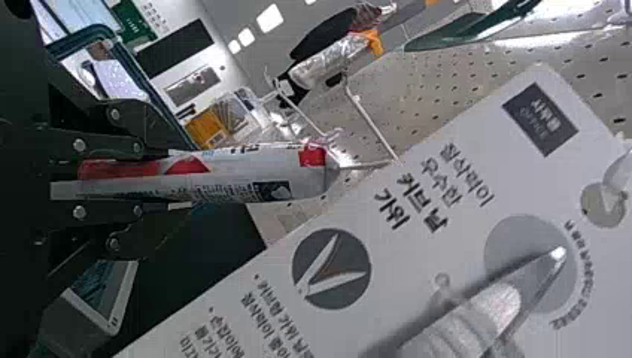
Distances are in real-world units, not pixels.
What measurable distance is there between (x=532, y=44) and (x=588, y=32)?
50 mm

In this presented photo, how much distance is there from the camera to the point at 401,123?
0.369 meters

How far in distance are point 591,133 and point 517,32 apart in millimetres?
433

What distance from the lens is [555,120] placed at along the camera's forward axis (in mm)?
79

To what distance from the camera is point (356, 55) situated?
1.253 ft

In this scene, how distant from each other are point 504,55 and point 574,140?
36.9 cm

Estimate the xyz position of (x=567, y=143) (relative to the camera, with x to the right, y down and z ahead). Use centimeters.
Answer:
(6.0, -0.8, 7.8)

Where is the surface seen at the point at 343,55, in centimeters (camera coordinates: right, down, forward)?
(2.6, -14.2, 37.6)

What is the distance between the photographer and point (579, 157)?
78 millimetres

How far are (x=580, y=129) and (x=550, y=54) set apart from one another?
330 mm

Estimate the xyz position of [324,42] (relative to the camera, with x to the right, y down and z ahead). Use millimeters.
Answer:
(5, -227, 544)

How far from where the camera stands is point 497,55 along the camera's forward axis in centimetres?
39.3

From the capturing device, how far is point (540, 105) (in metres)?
0.080

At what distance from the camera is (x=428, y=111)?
14.13 inches

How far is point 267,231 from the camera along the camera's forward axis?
1.024ft

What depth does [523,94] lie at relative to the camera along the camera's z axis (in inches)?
3.16

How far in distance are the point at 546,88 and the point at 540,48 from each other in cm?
35.3
